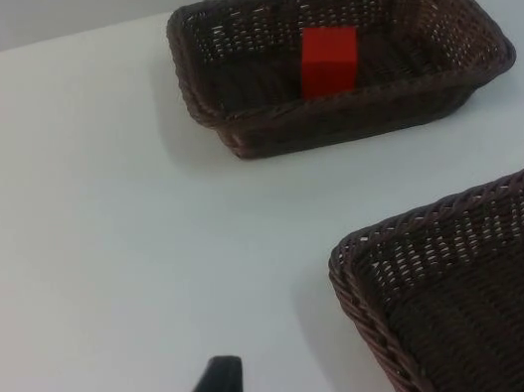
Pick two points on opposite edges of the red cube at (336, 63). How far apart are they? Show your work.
Real size: about 4.9 cm
Edge pixels: (301, 63), (357, 63)
Apparent size = 357 - 301 = 56 px
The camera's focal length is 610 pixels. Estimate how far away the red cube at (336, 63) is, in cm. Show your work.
Depth = focal length * real size / apparent size = 610 * 4.9 / 56 = 53.4 cm
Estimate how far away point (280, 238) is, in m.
0.505
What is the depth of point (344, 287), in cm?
39.5
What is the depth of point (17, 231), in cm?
52.8
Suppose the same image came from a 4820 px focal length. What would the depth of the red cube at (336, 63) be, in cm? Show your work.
Depth = focal length * real size / apparent size = 4820 * 4.9 / 56 = 421.8 cm
